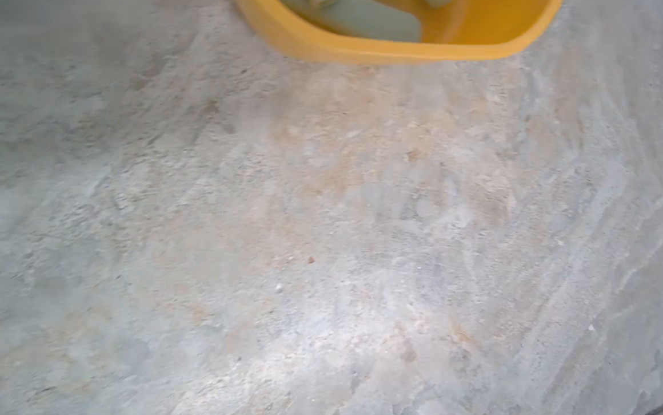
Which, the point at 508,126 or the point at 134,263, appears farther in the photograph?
the point at 508,126

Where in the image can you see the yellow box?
(400, 51)

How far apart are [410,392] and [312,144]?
16.7cm

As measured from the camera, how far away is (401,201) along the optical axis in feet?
0.779

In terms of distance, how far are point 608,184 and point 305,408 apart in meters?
0.272

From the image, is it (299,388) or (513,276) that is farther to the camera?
(513,276)

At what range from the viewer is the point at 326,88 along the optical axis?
214 millimetres

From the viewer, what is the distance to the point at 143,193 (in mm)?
192

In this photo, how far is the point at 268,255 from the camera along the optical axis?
0.706ft

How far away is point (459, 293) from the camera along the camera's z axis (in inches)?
10.19

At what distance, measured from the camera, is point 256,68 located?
0.202 meters

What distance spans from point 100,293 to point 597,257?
0.340 meters

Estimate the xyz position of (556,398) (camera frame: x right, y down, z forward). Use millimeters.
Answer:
(181, 143, 299)

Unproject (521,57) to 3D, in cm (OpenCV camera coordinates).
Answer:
(12.7, -9.3, 25.3)

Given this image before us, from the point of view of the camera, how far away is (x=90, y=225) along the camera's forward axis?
18.7cm

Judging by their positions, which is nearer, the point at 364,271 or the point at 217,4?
the point at 217,4

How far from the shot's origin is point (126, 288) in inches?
7.65

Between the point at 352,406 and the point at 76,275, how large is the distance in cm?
17.1
